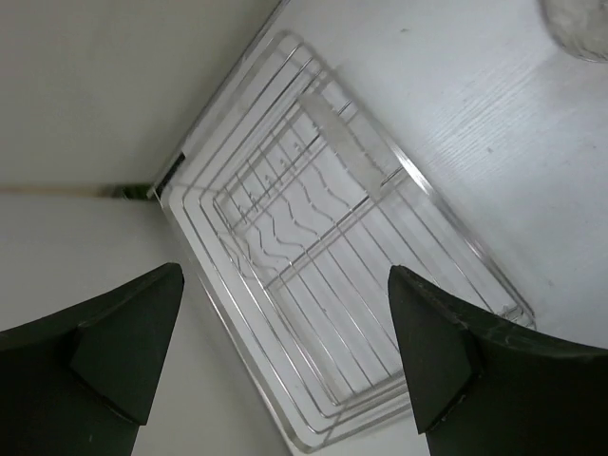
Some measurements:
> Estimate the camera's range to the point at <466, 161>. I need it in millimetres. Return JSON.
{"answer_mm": 414}
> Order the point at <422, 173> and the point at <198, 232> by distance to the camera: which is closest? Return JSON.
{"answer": "point at <422, 173>"}
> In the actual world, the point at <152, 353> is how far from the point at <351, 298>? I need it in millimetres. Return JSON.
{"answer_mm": 407}
